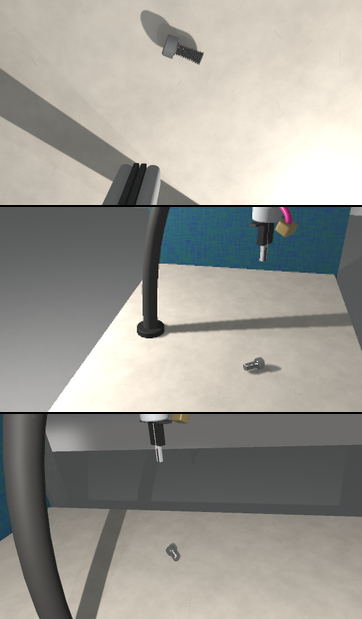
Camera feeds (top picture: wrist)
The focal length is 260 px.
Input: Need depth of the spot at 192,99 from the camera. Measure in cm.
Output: 42.1cm
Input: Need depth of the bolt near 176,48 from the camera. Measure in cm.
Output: 37.3cm
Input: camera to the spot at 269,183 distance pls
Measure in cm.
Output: 46.5cm
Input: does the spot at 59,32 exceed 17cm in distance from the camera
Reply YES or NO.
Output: YES
